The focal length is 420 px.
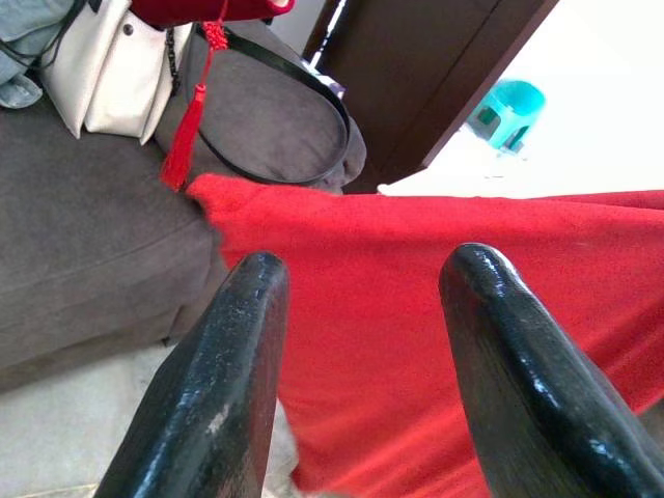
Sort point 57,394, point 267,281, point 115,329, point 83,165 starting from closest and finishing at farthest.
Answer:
point 267,281 < point 83,165 < point 115,329 < point 57,394

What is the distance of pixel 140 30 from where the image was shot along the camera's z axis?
49.1 centimetres

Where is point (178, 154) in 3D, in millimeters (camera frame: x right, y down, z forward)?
(-170, -103, 451)

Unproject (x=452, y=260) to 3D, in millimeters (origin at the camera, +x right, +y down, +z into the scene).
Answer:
(27, 3, 97)

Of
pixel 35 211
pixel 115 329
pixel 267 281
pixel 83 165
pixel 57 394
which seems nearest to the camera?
pixel 267 281

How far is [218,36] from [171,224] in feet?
0.859

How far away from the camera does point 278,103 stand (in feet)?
1.928

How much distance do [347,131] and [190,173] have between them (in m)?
0.232

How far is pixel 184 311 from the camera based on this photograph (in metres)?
0.759

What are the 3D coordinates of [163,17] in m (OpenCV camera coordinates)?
(-0.187, -0.253, 0.450)

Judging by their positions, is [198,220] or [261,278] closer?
[261,278]

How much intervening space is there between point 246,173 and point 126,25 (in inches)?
8.56

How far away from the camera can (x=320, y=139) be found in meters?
0.596

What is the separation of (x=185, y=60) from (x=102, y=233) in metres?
0.256

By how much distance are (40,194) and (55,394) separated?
445mm

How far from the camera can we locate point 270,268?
8.9 centimetres

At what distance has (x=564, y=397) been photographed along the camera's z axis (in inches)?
2.18

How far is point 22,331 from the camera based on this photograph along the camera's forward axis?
0.474 meters

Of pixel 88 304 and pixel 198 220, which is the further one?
pixel 198 220

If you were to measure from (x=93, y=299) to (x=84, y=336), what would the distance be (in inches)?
3.55

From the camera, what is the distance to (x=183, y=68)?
56.2cm

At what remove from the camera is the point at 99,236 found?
492 millimetres

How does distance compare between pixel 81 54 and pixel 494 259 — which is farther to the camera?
pixel 81 54
